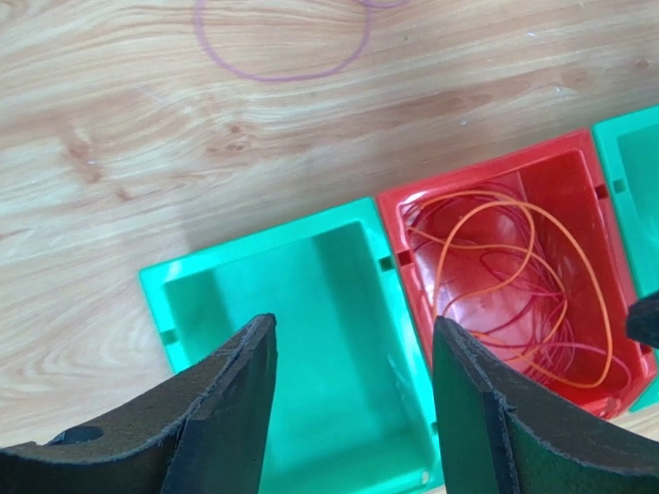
Along the gripper's pointing direction, the red plastic bin @ [558, 163] lies ahead of the fingertips by 16.4 cm.
With respect to the fingers, the red plastic bin @ [558, 163] is located on the right.
